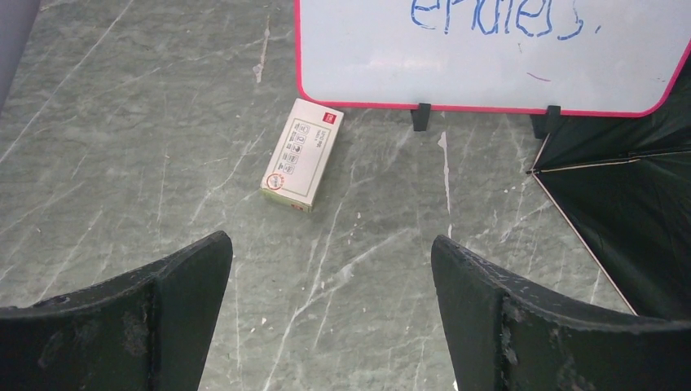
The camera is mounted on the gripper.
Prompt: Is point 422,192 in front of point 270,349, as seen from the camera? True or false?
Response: False.

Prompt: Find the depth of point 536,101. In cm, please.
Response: About 39.7 centimetres.

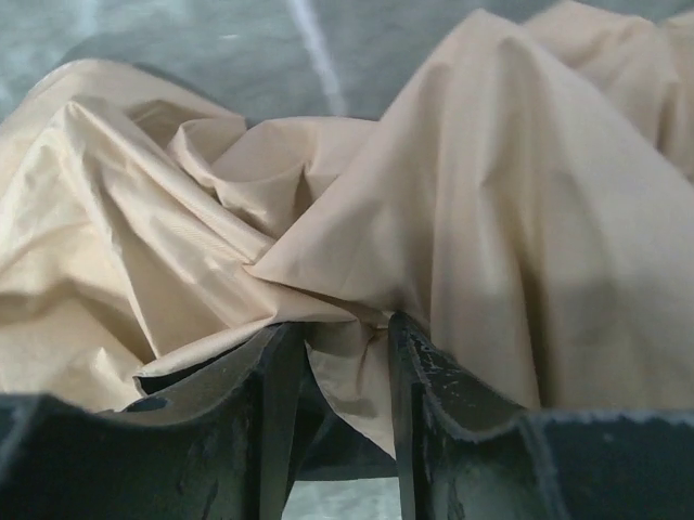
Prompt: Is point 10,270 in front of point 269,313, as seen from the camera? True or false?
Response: False.

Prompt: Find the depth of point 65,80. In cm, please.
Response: About 15.2 centimetres.

